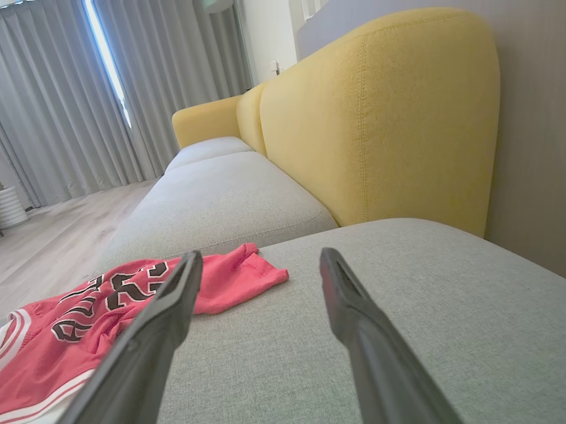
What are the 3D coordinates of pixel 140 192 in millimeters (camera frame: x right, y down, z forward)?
(-1467, -205, 2893)

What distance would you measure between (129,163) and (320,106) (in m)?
3.37

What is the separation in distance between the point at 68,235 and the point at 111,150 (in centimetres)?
166.7

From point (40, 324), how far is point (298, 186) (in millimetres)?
649

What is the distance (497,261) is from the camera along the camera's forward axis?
1.076 feet

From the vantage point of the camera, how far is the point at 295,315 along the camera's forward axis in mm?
283

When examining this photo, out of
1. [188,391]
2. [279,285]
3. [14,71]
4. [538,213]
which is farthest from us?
[14,71]

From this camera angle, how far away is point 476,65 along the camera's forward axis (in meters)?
0.55

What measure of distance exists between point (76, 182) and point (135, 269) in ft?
12.30

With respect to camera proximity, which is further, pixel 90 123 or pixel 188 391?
pixel 90 123

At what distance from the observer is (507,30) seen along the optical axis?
0.57m

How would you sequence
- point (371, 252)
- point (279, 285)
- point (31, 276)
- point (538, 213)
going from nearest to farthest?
point (279, 285) → point (371, 252) → point (538, 213) → point (31, 276)

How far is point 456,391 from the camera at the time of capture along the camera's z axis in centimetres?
19.2

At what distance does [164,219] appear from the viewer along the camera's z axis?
0.69m

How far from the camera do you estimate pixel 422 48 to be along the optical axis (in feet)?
1.73

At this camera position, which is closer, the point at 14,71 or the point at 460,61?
the point at 460,61

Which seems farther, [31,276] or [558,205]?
[31,276]

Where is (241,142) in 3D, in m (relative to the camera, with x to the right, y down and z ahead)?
(-0.290, -0.475, 2.032)

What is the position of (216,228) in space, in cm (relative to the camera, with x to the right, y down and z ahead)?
(-14.4, 3.6, 61.4)

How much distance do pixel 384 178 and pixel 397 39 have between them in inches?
9.19

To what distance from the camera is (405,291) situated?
297 millimetres

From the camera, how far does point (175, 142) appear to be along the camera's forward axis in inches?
136.15

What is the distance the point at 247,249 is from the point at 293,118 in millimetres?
598
